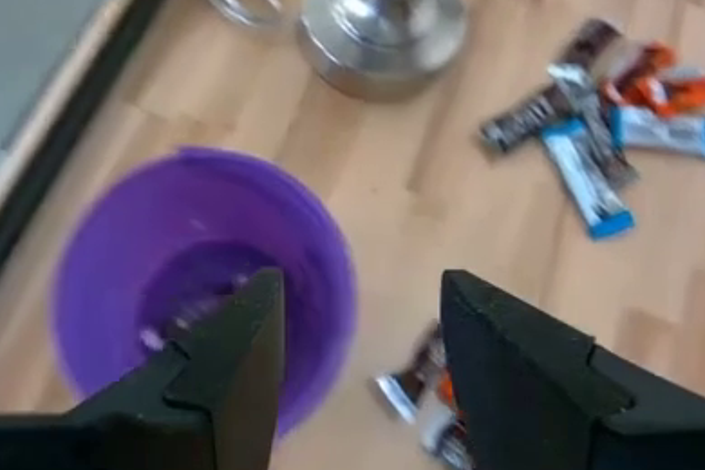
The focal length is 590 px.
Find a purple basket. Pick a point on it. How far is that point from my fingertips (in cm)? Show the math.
Where the fingertips would meet: pixel (366, 294), depth ≈ 11.0 cm
Purple basket: pixel (208, 216), depth ≈ 37.1 cm
Forward = object depth - fingertip depth = 37.1 - 11.0 = 26.1 cm
Right of the fingertips ≈ -7.6 cm
Down from the fingertips ≈ -0.4 cm
Distance = sqrt(forward^2 + right^2 + down^2) = sqrt(26.1^2 + (-7.6)^2 + (-0.4)^2) = 27.2 cm
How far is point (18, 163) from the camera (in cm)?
40.2
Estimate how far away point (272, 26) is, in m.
0.467
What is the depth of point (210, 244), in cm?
40.2
